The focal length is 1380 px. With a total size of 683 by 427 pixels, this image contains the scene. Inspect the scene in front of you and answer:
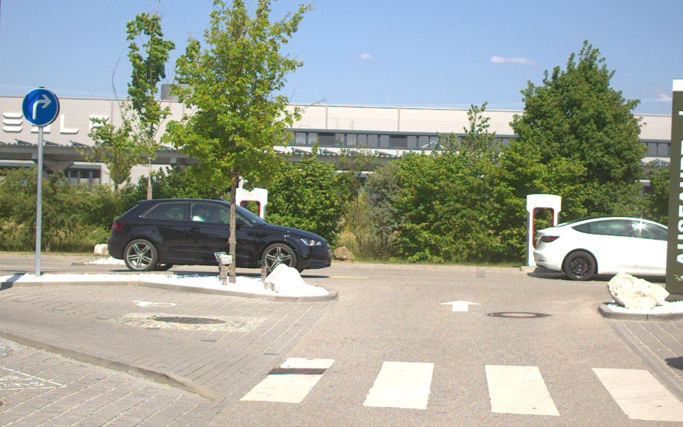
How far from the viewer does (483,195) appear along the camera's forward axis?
35.0m

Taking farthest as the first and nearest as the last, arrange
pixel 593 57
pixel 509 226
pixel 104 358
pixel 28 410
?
pixel 593 57, pixel 509 226, pixel 104 358, pixel 28 410

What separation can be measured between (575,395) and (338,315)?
22.7ft

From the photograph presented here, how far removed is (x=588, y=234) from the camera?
30.2m

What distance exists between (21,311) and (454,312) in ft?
18.1

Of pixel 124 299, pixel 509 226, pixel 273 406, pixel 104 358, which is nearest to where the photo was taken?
pixel 273 406

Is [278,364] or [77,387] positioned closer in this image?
[77,387]

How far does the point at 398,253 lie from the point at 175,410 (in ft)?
83.2

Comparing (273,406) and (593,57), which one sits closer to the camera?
(273,406)

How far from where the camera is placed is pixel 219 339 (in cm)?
1507

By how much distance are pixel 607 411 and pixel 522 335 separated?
17.4 feet

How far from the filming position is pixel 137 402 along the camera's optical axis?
1078 cm

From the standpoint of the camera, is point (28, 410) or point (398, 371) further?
point (398, 371)

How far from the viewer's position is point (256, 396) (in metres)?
11.2

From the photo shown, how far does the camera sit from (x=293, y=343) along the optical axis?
591 inches

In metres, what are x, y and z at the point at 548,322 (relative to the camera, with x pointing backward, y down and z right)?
(-16.97, 1.33, 2.54)

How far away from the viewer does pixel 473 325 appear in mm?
16677

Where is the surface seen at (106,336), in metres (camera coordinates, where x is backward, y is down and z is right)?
(-14.39, 1.28, -2.45)

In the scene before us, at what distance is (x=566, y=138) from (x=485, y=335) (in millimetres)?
22437

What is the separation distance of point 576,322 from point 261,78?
21.7 feet

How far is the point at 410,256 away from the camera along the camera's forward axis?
35687 millimetres

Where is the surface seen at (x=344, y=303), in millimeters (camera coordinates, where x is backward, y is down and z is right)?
(-19227, 1238, 39)

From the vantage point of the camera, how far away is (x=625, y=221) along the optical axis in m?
30.2
